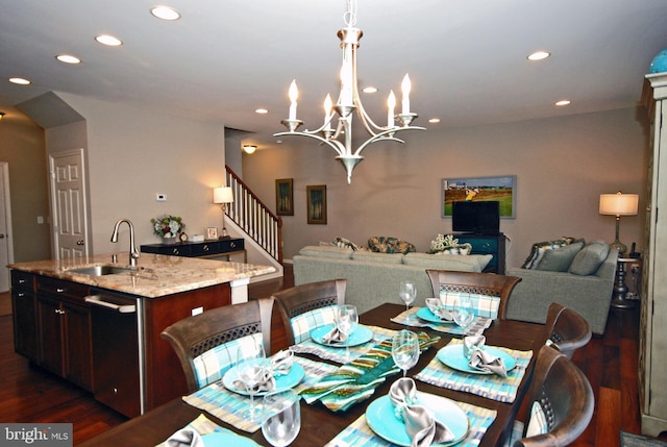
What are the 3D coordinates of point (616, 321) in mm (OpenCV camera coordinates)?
(3134, 1085, 4328)

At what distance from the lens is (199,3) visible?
94.6 inches

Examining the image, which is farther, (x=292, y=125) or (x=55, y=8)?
(x=55, y=8)

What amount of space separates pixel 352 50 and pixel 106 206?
4352 millimetres

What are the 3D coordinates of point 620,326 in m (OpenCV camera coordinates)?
(3.06, 1.10, 4.16)

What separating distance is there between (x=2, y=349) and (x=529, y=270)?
5.19m

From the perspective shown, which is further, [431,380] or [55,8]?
[55,8]

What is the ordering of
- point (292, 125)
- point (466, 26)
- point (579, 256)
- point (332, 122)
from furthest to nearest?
point (332, 122), point (579, 256), point (466, 26), point (292, 125)

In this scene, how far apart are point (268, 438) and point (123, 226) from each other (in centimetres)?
498

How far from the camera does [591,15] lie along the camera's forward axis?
256cm

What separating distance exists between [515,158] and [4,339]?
688cm

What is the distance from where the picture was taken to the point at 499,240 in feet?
19.7

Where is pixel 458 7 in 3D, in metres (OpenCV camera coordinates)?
(0.78, -1.35, 2.45)

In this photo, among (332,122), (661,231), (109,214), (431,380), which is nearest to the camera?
(431,380)

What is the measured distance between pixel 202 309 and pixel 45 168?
19.2ft

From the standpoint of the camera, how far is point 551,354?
111cm

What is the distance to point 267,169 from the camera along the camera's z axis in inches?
359

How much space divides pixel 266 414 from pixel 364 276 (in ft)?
10.2

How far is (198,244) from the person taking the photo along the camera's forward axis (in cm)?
559

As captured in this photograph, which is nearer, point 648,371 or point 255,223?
point 648,371

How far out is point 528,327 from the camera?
6.09 feet

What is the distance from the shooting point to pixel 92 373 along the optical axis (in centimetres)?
254

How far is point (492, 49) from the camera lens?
3137 millimetres
